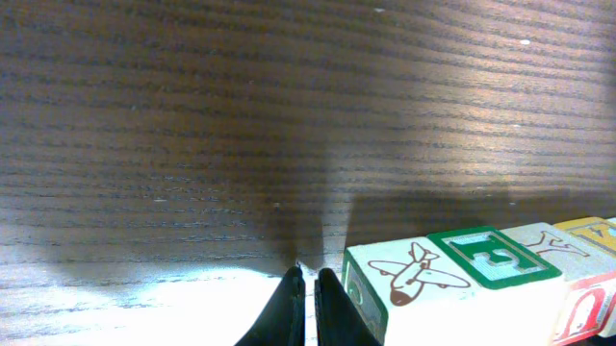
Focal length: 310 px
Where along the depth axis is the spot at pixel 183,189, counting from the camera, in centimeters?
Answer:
The depth is 8.2 cm.
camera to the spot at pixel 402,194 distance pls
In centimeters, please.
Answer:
10.3 cm from the camera.
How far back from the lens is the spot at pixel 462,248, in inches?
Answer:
The camera is 4.1 in from the spot at pixel 462,248.
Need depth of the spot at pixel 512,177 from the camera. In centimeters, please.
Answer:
The spot at pixel 512,177 sits about 11.6 cm away.
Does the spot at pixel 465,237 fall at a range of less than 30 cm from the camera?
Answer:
yes
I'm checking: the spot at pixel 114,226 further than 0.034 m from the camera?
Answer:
yes
